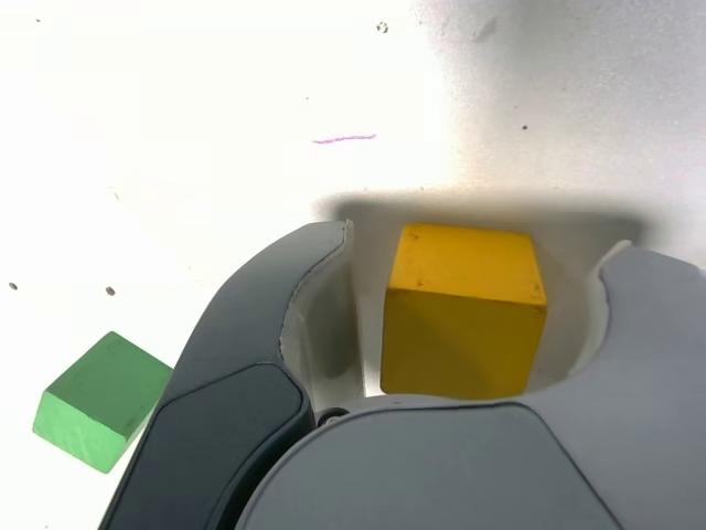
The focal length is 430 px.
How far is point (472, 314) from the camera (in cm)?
11.0
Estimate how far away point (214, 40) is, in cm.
12.9
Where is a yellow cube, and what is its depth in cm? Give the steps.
Pixel: (463, 309)
Edge pixels: (384, 306), (545, 319)
Size in pixels = sqrt((545 - 384)^2 + (319 - 306)^2) = 162 px
Actual size ≈ 4.0 cm
Depth = focal length * actual size / size in pixels = 430 * 4.0 / 162 = 10.6 cm
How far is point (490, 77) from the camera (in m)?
0.117
